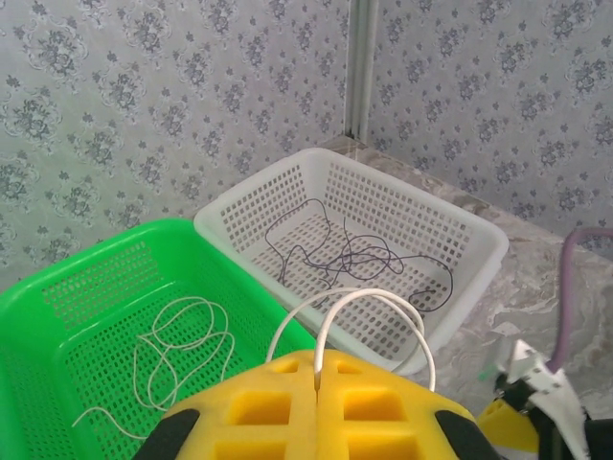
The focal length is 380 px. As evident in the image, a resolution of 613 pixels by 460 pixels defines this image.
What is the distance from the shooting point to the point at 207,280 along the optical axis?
1.686ft

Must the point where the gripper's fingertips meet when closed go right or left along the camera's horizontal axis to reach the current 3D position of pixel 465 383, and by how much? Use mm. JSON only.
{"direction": "right", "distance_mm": 181}

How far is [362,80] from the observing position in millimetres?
828

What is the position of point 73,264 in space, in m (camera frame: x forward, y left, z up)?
(0.459, 0.293, -0.042)

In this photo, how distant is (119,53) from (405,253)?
48.9cm

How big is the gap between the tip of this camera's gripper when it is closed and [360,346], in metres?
0.28

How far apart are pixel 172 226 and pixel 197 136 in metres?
0.20

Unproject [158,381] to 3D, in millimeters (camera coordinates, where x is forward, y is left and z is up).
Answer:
(438, 179, -178)

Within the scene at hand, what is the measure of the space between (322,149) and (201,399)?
58.5cm

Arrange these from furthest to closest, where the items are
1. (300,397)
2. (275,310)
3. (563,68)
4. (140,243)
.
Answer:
1. (563,68)
2. (140,243)
3. (275,310)
4. (300,397)

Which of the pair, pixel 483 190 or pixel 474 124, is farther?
pixel 483 190

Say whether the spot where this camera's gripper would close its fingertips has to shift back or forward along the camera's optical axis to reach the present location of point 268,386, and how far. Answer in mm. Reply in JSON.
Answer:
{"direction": "back", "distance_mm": 21}

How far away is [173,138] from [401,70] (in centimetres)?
47.0

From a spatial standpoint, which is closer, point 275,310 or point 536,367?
point 536,367

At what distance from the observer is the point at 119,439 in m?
0.39

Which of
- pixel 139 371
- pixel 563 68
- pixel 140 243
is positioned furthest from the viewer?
pixel 563 68

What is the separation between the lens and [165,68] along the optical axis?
54.4 centimetres

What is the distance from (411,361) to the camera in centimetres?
35.1

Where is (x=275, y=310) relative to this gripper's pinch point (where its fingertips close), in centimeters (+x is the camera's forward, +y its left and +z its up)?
(30.8, 3.9, -5.0)

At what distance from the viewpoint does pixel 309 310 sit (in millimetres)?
394

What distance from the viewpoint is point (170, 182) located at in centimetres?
64.2

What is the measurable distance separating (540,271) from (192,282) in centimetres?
51.9

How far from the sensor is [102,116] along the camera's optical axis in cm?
51.5

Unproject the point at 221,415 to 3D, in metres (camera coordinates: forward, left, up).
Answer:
(0.062, 0.015, -0.031)

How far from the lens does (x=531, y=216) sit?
711 millimetres

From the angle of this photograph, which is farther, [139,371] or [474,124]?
[474,124]

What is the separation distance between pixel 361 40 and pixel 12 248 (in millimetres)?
713
